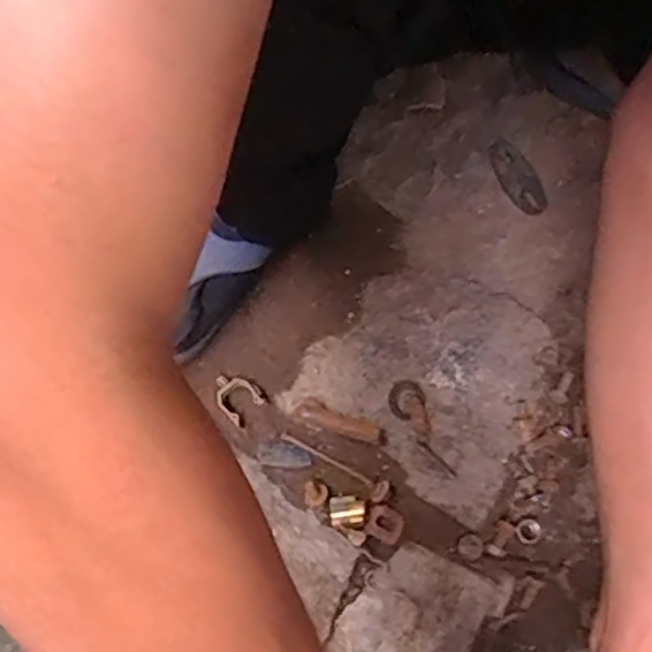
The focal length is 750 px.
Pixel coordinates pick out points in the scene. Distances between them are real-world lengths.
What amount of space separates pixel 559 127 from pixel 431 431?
0.275 m

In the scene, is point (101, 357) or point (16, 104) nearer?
point (16, 104)

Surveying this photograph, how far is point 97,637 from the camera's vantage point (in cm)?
16.3

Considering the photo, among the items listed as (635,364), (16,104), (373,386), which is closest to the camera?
(16,104)

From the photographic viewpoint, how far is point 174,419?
0.152m

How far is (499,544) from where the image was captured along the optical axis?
0.515m

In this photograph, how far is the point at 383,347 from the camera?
555 mm

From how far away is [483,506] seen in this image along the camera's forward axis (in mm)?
519

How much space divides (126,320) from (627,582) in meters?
0.305

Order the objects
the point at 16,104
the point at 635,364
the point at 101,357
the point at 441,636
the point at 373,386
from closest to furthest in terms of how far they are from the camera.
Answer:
the point at 16,104 < the point at 101,357 < the point at 635,364 < the point at 441,636 < the point at 373,386

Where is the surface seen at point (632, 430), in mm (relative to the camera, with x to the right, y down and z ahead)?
(146, 50, 355)

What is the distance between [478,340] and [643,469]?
210mm

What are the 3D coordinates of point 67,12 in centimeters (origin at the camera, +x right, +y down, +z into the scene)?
(-4.1, -4.9, 11.6)

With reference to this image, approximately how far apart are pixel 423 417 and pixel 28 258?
16.88 inches

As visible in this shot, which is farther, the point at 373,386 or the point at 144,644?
the point at 373,386

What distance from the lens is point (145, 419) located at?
0.147m

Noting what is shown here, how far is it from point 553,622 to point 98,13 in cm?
49.6

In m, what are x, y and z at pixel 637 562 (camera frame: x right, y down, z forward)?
(0.147, 0.111, 0.353)

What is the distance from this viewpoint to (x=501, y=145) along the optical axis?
606 mm

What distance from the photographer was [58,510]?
150 mm

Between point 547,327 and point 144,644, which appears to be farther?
point 547,327

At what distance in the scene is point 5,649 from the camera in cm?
49.6

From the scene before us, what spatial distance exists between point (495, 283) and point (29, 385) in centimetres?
47.3
